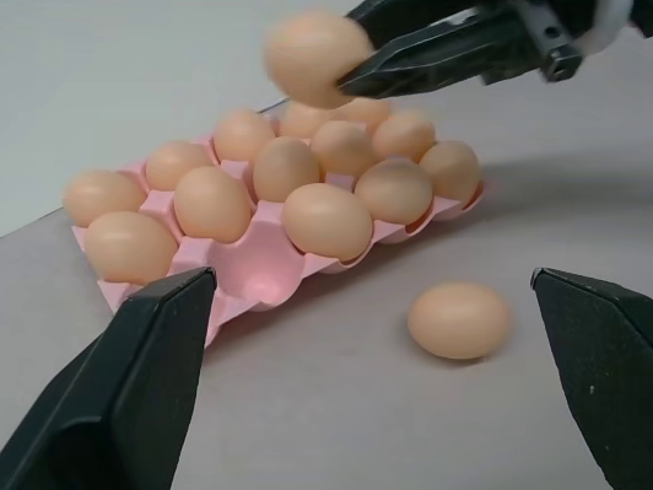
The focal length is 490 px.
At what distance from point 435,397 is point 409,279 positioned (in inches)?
2.94

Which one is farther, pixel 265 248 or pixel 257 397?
pixel 265 248

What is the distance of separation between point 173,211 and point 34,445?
0.219m

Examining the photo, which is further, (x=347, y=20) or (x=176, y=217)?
(x=176, y=217)

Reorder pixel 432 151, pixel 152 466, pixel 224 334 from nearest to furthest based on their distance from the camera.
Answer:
pixel 152 466 < pixel 224 334 < pixel 432 151

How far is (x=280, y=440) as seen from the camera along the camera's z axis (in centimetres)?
20.8

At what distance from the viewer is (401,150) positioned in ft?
1.023

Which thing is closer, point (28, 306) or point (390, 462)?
point (390, 462)

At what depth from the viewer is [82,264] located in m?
0.280

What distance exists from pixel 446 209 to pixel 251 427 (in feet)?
0.525

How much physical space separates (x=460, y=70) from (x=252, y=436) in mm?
175

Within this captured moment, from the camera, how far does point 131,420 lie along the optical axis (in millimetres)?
62

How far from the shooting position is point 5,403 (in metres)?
0.219

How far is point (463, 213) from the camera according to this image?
29.9cm

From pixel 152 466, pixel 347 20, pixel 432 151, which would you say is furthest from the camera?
pixel 432 151

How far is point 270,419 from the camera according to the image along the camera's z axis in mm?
215

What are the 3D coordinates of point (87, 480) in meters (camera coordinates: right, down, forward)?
(-0.030, 0.030, 0.060)

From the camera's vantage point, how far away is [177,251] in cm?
24.7

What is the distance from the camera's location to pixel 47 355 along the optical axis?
237 mm

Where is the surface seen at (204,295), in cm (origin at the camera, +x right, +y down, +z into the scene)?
(-2.4, 1.0, 9.4)

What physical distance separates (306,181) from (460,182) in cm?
9.3

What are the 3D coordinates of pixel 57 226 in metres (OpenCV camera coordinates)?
(-0.168, -0.011, 0.301)
